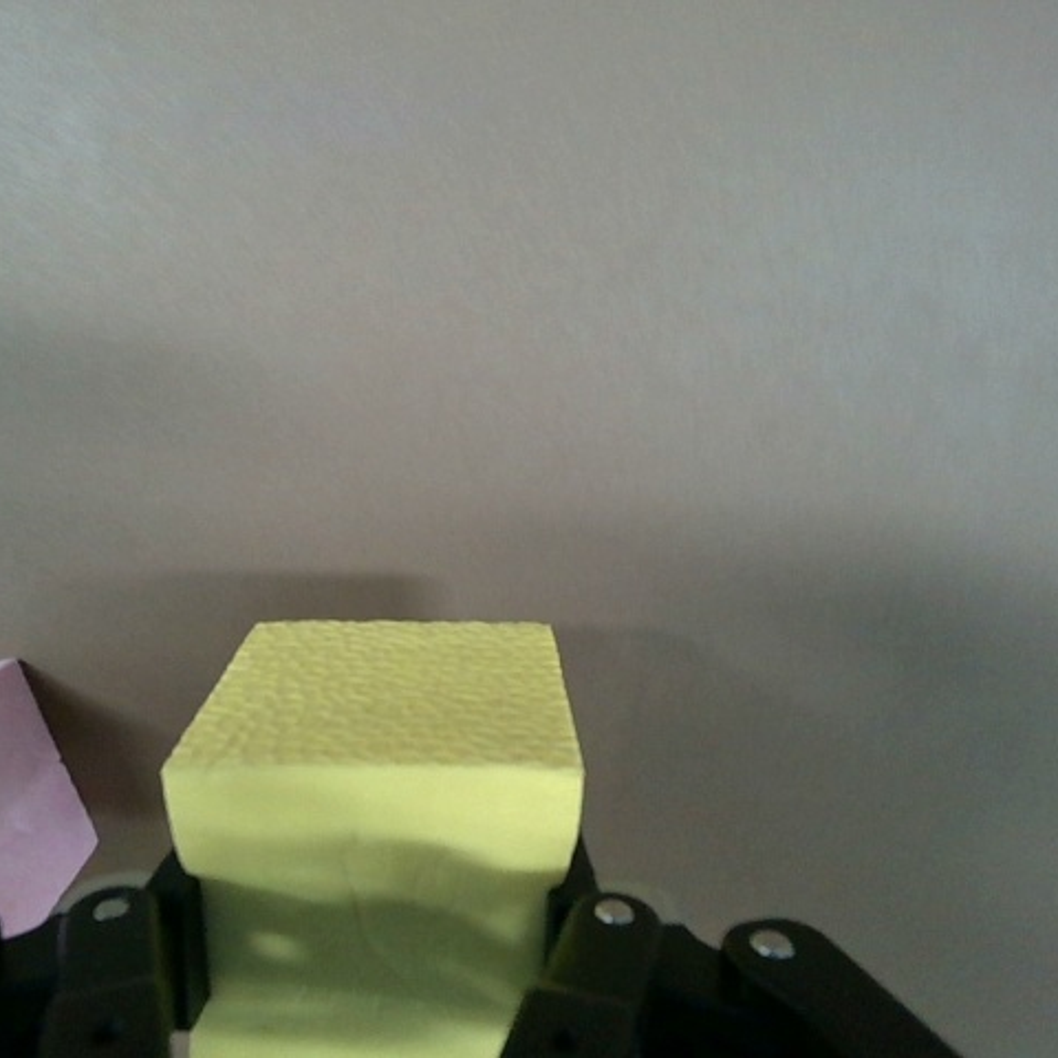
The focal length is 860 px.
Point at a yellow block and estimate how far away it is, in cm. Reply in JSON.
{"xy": [375, 776], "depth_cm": 11.9}
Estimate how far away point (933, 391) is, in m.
0.216
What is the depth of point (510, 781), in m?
0.119
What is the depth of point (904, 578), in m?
0.226
